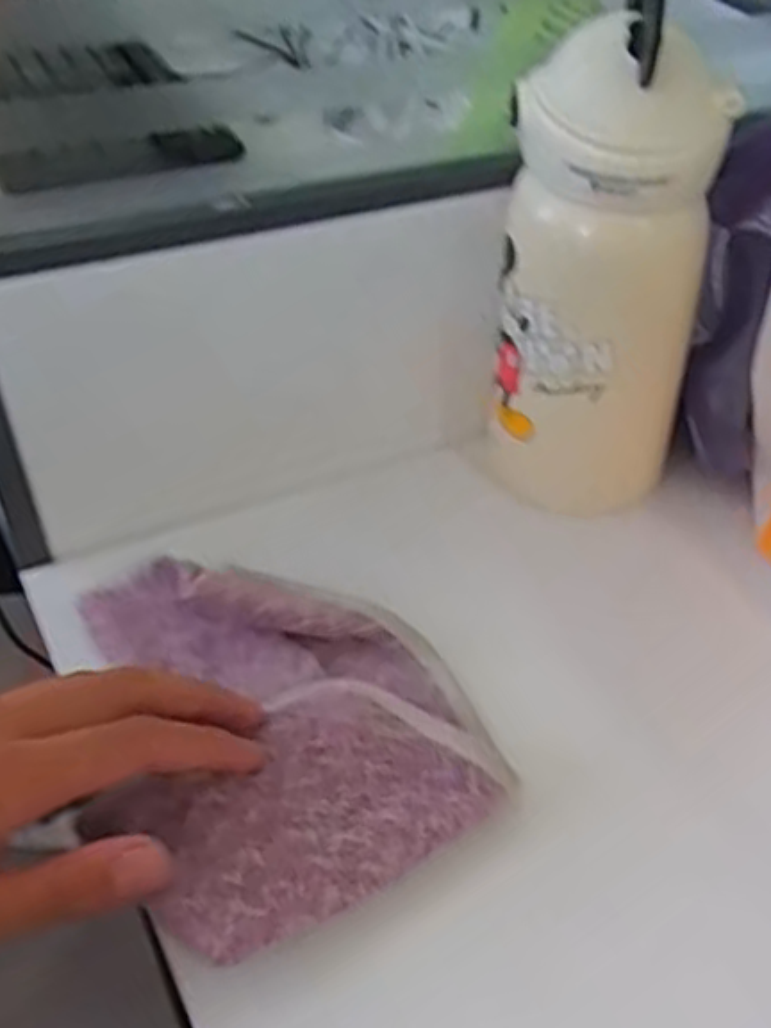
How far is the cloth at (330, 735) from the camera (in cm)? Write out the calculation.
Edges: (82, 806), (499, 803)
Actual size ≈ 14.9 cm
Size in the image = √((499 − 82)² + (806 − 803)²) = 417 px
Focal length ≈ 1050 px
Depth = focal length × actual size ÷ size in the image = 1050 × 14.9 ÷ 417 = 37.5 cm
